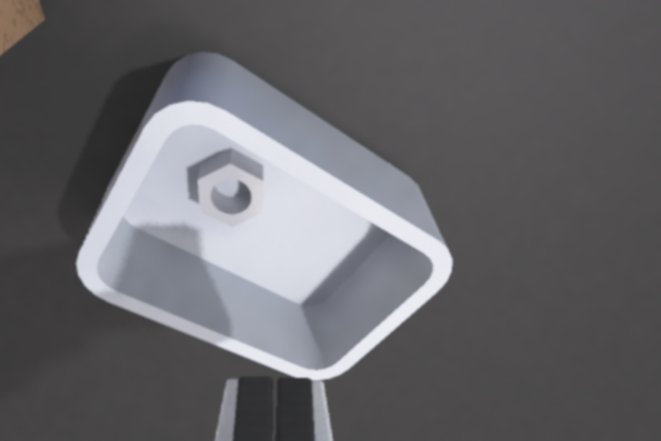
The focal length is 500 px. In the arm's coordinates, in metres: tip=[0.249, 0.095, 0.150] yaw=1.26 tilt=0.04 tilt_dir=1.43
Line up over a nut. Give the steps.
Nut: pixel (222, 202)
Where the gripper would land: (269, 223)
Offset right in the picture ≈ -0.015 m
Offset up in the picture ≈ 0.011 m
Picture right, in the arm's axes = (cos(yaw), sin(yaw)) = (cos(1.26), sin(1.26)) = (0.306, 0.952)
Picture up, in the arm's axes = (-sin(yaw), cos(yaw)) = (-0.952, 0.306)
Move = offset right * picture right + offset up * picture up = -0.015 * (0.306, 0.952) + 0.011 * (-0.952, 0.306) = (-0.015, -0.011) m
Goal = tip + move = (0.249, 0.095) + (-0.015, -0.011) = (0.234, 0.084) m
Length of the move = sqrt((-0.015)^2 + (-0.011)^2) = 0.019 m
Lined up to begin with (within 0.02 m)? 0.019 < 0.02, so yes
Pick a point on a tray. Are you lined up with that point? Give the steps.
Tray: pixel (279, 262)
Where the gripper would land: (269, 223)
Offset right in the picture ≈ 0.004 m
Offset up in the picture ≈ -0.016 m
Picture right, in the arm's axes = (cos(yaw), sin(yaw)) = (cos(1.26), sin(1.26)) = (0.306, 0.952)
Picture up, in the arm's axes = (-sin(yaw), cos(yaw)) = (-0.952, 0.306)
Move = offset right * picture right + offset up * picture up = 0.004 * (0.306, 0.952) + (-0.016) * (-0.952, 0.306) = (0.016, -0.001) m
Goal = tip + move = (0.249, 0.095) + (0.016, -0.001) = (0.265, 0.094) m
Length of the move = sqrt(0.016^2 + (-0.001)^2) = 0.016 m
Lined up (within 0.02 m)? 0.016 < 0.02, so yes
